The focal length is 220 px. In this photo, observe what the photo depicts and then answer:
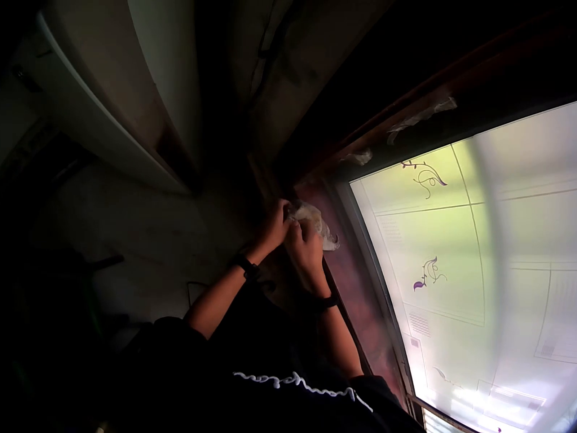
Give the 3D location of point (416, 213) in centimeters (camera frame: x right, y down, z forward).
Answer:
(22.9, -0.4, 34.9)

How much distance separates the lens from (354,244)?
0.576 metres

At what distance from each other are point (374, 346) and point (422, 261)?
368 mm

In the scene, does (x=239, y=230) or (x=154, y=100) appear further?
(x=239, y=230)

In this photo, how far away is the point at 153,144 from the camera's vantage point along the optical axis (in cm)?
50.1

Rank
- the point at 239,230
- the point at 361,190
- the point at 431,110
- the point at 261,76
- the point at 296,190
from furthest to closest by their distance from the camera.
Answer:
the point at 239,230 → the point at 296,190 → the point at 361,190 → the point at 261,76 → the point at 431,110

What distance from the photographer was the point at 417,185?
325 millimetres

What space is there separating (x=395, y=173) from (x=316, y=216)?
218mm

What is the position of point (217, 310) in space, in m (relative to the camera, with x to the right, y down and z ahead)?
(-0.138, 0.179, 0.382)

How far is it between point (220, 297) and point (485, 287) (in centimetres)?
47.4

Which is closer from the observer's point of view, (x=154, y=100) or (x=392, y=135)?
(x=392, y=135)

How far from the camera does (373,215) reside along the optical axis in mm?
480

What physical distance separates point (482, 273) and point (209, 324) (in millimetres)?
481

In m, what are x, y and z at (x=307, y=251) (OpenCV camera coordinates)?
(0.038, 0.073, 0.455)

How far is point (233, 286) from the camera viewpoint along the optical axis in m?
0.416

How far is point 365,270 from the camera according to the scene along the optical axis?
1.860 ft

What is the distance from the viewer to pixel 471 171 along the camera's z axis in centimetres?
22.8

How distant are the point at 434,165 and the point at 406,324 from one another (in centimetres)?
43.9

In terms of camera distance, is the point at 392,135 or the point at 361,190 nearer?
the point at 392,135

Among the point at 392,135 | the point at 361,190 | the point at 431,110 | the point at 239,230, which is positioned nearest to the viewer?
the point at 431,110

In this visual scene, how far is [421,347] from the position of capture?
17.29 inches

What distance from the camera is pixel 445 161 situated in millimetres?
255

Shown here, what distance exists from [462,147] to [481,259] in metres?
0.174
